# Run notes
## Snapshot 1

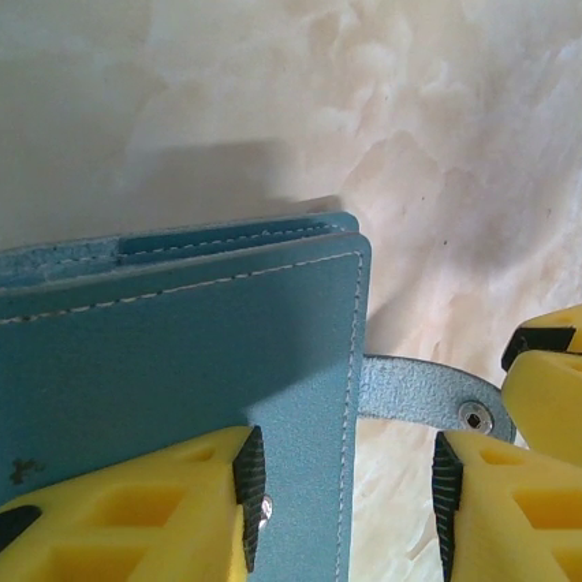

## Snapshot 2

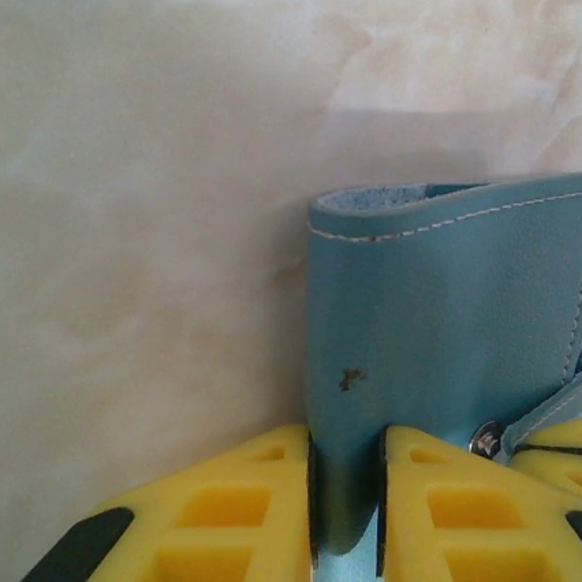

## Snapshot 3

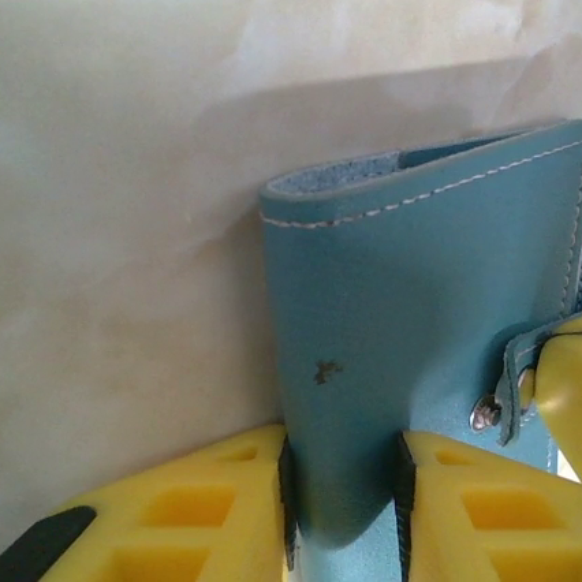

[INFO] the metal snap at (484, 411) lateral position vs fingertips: 1.0 in to the right
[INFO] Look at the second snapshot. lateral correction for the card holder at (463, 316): right
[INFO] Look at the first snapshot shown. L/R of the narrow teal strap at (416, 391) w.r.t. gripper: right
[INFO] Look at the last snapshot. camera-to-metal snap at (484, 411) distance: 4.1 in
